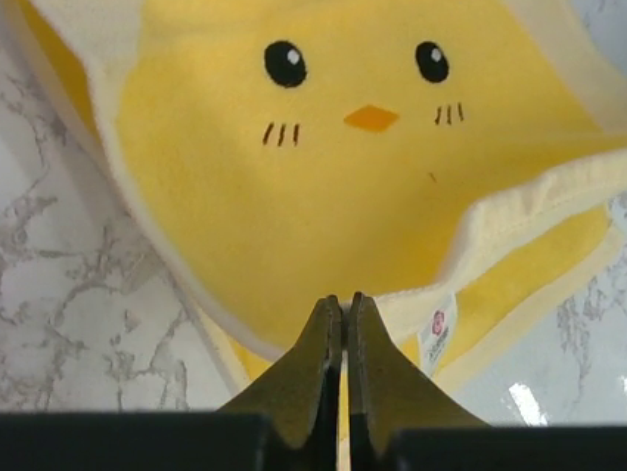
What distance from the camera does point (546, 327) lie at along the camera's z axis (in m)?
0.314

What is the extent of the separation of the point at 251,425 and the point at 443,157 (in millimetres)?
240

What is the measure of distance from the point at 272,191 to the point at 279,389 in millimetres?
149

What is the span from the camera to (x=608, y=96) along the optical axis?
0.936ft

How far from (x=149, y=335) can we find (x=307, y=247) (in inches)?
2.71

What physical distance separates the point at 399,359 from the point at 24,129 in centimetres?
16.8

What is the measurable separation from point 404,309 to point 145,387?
114 millimetres

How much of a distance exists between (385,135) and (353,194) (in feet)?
0.111

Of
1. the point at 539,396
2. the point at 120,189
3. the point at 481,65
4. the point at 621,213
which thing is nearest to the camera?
the point at 120,189

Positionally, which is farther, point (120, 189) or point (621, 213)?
point (621, 213)

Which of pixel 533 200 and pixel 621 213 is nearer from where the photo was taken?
pixel 533 200

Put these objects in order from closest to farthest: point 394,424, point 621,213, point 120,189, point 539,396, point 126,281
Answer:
point 394,424
point 120,189
point 126,281
point 539,396
point 621,213

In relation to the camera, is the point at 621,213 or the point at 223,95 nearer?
the point at 223,95

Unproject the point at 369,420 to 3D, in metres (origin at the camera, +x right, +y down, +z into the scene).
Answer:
(0.007, 0.024, 0.075)

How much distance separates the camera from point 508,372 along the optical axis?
0.986 ft

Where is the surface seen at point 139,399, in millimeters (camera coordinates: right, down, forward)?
(-65, 62, 222)

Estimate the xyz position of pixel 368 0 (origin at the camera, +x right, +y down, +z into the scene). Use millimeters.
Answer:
(25, -105, 258)

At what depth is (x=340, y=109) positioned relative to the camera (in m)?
0.249

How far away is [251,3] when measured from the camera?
23.4 centimetres

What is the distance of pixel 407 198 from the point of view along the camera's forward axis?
0.814ft

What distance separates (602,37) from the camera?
33.9 centimetres

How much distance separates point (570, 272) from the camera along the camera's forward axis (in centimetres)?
31.6

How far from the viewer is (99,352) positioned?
216mm
